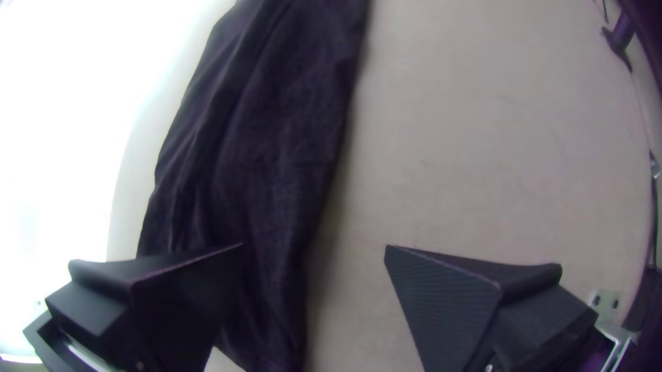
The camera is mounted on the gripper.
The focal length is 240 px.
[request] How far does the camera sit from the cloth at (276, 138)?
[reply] The cloth at (276, 138) sits about 176 millimeters away.
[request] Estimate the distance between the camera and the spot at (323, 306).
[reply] Roughly 149 millimeters from the viewpoint.
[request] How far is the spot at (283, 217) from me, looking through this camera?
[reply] It's roughly 161 millimeters from the lens.
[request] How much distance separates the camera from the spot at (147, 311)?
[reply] The spot at (147, 311) sits about 43 millimeters away.
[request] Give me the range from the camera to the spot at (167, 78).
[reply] I'd say 308 millimeters.
